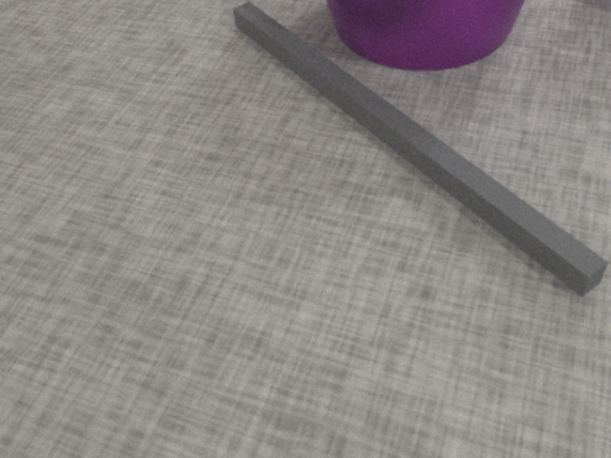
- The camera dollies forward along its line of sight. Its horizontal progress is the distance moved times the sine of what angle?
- 40 deg
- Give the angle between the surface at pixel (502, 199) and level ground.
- 0 deg
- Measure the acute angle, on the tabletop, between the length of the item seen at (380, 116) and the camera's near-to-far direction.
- 32 deg
